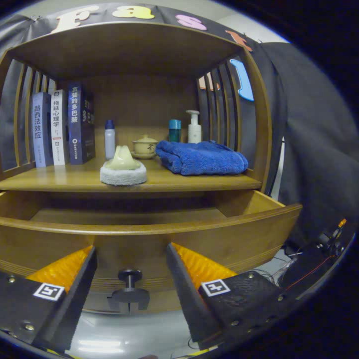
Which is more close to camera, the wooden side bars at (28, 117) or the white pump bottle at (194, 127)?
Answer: The wooden side bars
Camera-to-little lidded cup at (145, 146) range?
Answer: Around 454 mm
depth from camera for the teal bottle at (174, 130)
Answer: Around 488 mm
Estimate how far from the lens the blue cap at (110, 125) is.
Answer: Around 430 mm
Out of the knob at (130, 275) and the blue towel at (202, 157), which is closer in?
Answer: The knob
